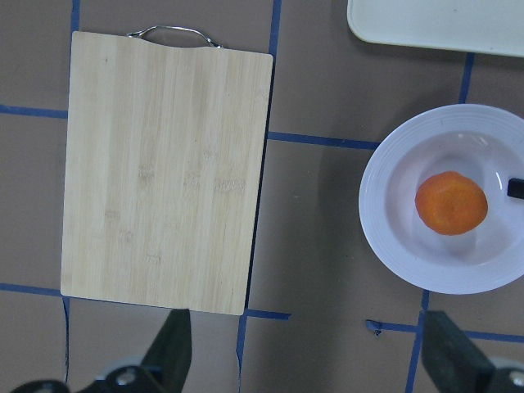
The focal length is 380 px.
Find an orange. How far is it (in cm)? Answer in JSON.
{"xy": [450, 201], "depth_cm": 44.0}
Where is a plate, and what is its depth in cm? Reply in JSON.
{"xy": [476, 141], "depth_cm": 44.9}
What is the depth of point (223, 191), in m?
0.481
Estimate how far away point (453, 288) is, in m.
0.489
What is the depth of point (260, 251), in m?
0.499
